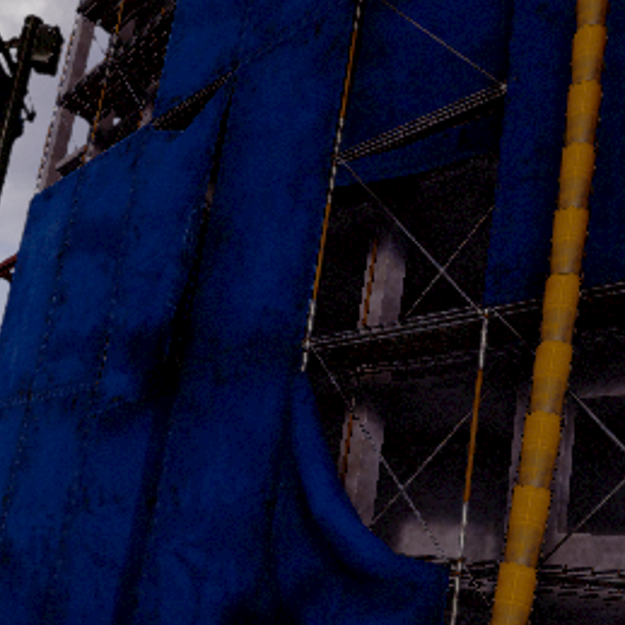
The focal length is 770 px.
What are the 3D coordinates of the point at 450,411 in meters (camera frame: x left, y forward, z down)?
(-2.86, 16.21, 2.15)

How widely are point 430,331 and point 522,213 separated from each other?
2.47 metres

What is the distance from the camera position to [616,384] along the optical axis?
40.4ft

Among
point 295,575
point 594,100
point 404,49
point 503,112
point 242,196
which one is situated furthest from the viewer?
point 242,196

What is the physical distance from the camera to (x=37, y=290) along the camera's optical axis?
25737 millimetres

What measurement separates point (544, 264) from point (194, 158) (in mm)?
11231

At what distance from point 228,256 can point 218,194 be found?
6.71 ft

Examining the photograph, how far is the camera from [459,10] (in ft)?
52.7

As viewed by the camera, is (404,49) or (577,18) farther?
(404,49)

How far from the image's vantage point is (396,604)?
36.5ft

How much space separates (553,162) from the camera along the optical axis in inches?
489

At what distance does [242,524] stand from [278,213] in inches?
266

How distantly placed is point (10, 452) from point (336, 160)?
14.0 meters

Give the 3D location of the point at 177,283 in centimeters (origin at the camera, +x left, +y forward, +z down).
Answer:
(327, 1875, -59)

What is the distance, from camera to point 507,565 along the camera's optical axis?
356 inches

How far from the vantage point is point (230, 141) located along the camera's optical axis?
64.9 feet

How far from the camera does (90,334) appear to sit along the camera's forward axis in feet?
71.7

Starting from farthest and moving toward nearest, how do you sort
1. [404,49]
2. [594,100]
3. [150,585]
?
[404,49] → [150,585] → [594,100]

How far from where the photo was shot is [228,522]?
14721mm

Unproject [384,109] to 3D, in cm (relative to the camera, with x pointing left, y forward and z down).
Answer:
(-142, 1664, -394)

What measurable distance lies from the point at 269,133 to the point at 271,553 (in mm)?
9768

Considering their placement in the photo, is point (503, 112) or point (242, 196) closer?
point (503, 112)

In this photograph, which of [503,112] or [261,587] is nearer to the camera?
[261,587]
